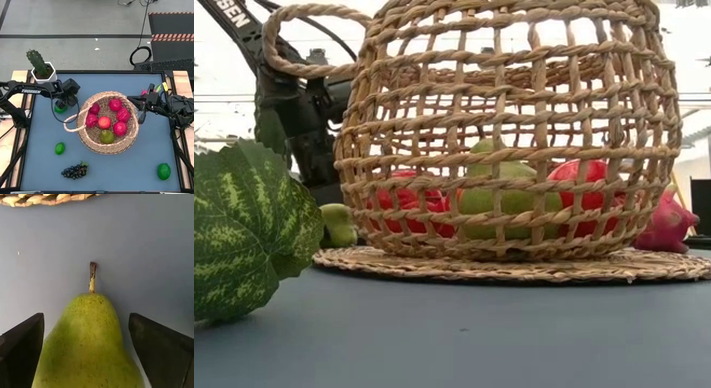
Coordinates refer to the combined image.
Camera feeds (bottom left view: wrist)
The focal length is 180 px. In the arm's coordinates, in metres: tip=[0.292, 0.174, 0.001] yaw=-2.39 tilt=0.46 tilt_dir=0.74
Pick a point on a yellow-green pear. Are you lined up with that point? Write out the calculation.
Yellow-green pear: pixel (89, 339)
Spot straight below the gripper: (87, 323)
Error right in the image ≈ 0.010 m
Error up in the image ≈ 0.003 m
Image right, in the arm's axes = (cos(yaw), sin(yaw)) = (cos(-2.39), sin(-2.39)) = (-0.731, -0.683)
Image up, in the arm's axes = (-sin(yaw), cos(yaw)) = (0.683, -0.731)
Move = error right × image right + error up × image up = 0.010 × (-0.731, -0.683) + 0.003 × (0.683, -0.731) = (-0.005, -0.009) m
New position = tip + move = (0.292, 0.174) + (-0.005, -0.009) = (0.287, 0.165) m
Distance to move = √((-0.005)² + (-0.009)²) = 0.010 m
Lined up (within 0.02 m)? 0.010 < 0.02, so yes
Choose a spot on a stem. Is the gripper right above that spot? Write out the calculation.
Stem: pixel (92, 275)
Spot straight below the gripper: (87, 323)
Error right in the image ≈ -0.001 m
Error up in the image ≈ 0.028 m
Image right, in the arm's axes = (cos(yaw), sin(yaw)) = (cos(-2.39), sin(-2.39)) = (-0.731, -0.683)
Image up, in the arm's axes = (-sin(yaw), cos(yaw)) = (0.683, -0.731)
Move = error right × image right + error up × image up = -0.001 × (-0.731, -0.683) + 0.028 × (0.683, -0.731) = (0.020, -0.020) m
New position = tip + move = (0.292, 0.174) + (0.020, -0.020) = (0.312, 0.154) m
Distance to move = √(0.020² + (-0.020)²) = 0.028 m
Lined up (within 0.02 m)? 0.028 ≥ 0.02, so no
